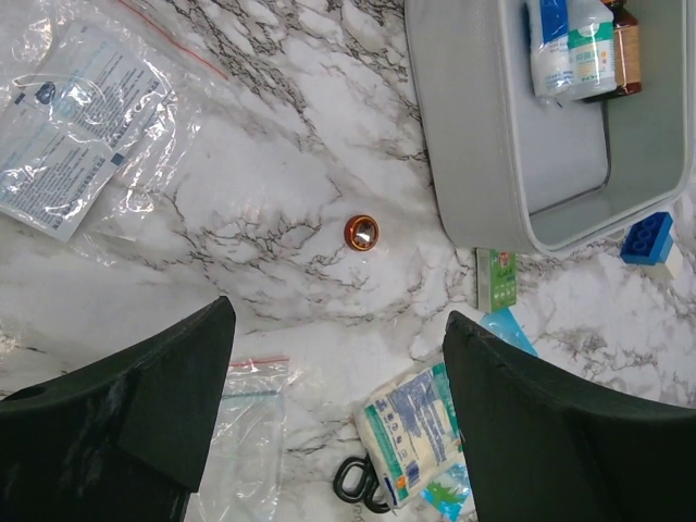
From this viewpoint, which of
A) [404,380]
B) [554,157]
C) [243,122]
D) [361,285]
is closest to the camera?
[243,122]

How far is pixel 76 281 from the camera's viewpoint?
0.731 ft

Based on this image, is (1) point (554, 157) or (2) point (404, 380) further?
(1) point (554, 157)

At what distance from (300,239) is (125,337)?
0.394 feet

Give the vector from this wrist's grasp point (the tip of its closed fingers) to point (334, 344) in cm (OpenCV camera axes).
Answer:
(-0.6, 3.8, 16.0)

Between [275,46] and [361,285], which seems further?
[361,285]

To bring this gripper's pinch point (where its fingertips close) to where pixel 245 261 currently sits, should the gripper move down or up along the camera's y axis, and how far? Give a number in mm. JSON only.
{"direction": "up", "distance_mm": 22}

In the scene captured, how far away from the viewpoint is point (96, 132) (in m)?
0.21

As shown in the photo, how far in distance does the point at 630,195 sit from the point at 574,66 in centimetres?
13.4

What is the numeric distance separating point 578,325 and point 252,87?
16.40 inches

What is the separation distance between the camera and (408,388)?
340 millimetres

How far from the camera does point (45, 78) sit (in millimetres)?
203

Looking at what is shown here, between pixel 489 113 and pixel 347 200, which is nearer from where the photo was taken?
pixel 489 113

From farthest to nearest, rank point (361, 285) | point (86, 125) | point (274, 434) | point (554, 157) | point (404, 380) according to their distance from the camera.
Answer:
point (554, 157)
point (404, 380)
point (361, 285)
point (274, 434)
point (86, 125)

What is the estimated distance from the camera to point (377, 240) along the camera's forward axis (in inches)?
12.60

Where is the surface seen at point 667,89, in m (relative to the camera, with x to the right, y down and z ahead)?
(0.292, -0.163, 0.389)

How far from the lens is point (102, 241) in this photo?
22.7cm

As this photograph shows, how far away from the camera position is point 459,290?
0.37 m

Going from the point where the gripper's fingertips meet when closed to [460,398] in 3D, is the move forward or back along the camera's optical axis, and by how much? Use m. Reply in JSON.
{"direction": "back", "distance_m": 0.026}

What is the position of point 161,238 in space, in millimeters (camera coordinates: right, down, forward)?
(-108, -16, 242)

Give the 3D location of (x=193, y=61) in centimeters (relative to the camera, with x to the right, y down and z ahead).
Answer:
(-9.0, -11.7, 24.1)

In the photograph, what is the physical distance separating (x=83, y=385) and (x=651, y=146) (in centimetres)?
49.8

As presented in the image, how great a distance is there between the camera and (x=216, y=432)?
265 millimetres

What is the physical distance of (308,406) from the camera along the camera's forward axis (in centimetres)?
30.4

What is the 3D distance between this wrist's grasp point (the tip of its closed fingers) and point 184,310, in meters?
0.14

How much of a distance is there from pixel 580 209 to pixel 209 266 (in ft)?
1.08

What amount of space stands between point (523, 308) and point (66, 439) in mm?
413
